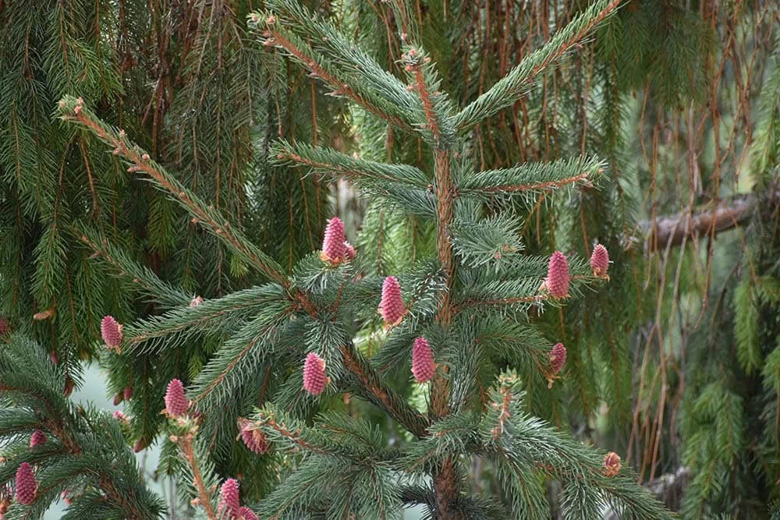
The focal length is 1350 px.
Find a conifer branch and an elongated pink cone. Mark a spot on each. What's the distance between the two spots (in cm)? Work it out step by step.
Conifer branch: at (171, 186), depth ≈ 126.8 cm
Elongated pink cone: at (391, 302), depth ≈ 120.4 cm
Offset in the image plane ≈ 23.3 cm
Depth offset = 126.8 − 120.4 = 6.4 cm
Distance = √(offset in the image plane² + depth offset²) = √(23.3² + 6.4²) = 24.2 cm
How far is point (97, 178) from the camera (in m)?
1.56
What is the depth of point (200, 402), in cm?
129.0
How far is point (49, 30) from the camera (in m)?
1.51
